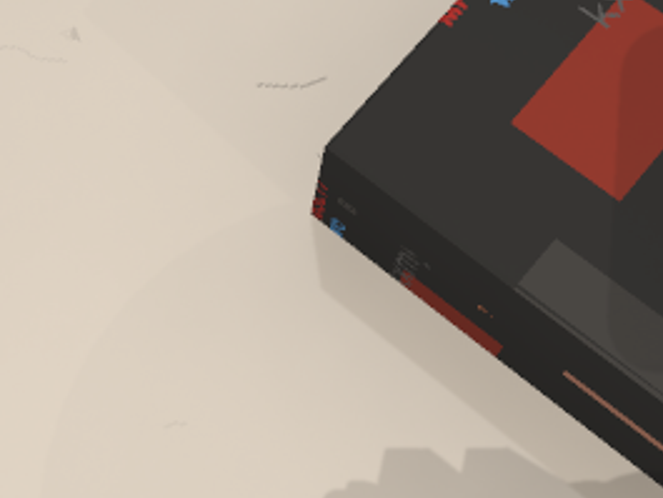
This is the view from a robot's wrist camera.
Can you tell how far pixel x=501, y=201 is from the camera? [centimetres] 21.3 cm.
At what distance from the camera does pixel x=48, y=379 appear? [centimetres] 22.9 cm.
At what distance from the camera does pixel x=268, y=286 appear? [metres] 0.238 m.
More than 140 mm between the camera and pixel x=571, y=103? Yes.
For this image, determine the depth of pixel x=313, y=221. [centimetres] 24.2 cm.
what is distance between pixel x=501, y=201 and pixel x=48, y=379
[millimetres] 79 mm.
